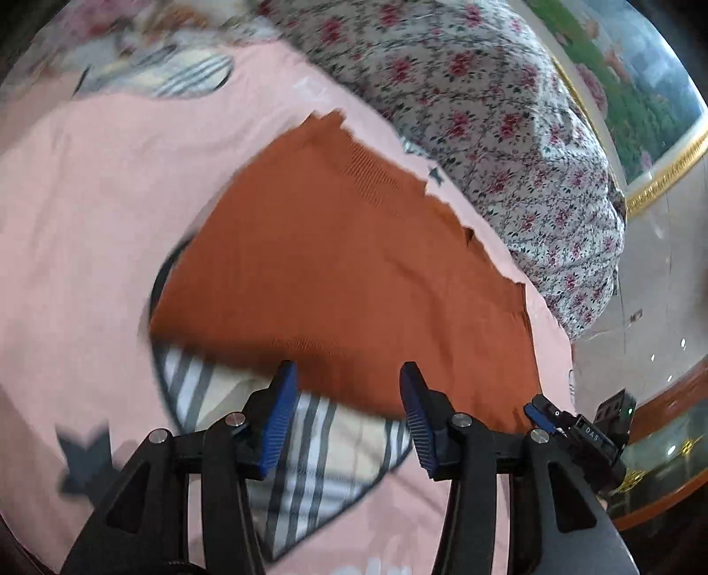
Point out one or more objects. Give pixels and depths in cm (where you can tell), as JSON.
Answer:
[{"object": "floral quilt", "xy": [486, 97], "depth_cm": 32.9}, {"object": "glossy floor", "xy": [654, 287]}, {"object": "pink bedsheet", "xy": [80, 212]}, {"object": "rust-orange knit sweater", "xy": [345, 274]}, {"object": "dark star", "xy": [83, 455]}]

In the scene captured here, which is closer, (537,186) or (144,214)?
(144,214)

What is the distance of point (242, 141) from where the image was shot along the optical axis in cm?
19.5

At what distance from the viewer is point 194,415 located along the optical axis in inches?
3.91

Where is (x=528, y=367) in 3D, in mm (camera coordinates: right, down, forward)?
(291, 112, 366)

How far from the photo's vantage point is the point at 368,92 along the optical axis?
0.37 metres

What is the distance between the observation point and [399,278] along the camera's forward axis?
232mm

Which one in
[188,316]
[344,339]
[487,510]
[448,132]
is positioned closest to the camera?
[487,510]

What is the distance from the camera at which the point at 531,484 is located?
0.05 meters

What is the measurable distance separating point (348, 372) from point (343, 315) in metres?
0.04

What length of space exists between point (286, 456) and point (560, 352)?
79.1 cm

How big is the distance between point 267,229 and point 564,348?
86.7 cm

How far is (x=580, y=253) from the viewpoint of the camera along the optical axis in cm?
55.7

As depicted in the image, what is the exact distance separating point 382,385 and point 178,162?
0.682 feet

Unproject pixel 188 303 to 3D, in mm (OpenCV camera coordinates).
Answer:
(-76, 2, 114)

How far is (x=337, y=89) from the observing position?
334 mm

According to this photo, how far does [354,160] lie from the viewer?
10.64 inches

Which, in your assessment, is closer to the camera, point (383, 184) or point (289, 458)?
point (289, 458)
